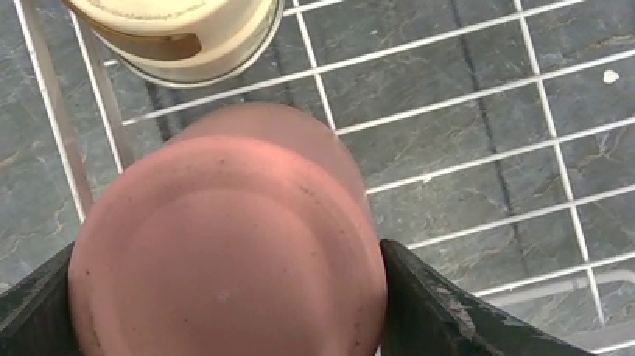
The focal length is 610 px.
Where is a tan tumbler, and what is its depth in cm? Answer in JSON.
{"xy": [228, 272], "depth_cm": 10.8}
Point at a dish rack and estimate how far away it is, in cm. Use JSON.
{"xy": [595, 275], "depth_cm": 28.6}
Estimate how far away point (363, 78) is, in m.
0.29
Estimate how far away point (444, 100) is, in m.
0.29
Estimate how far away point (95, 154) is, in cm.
29.3
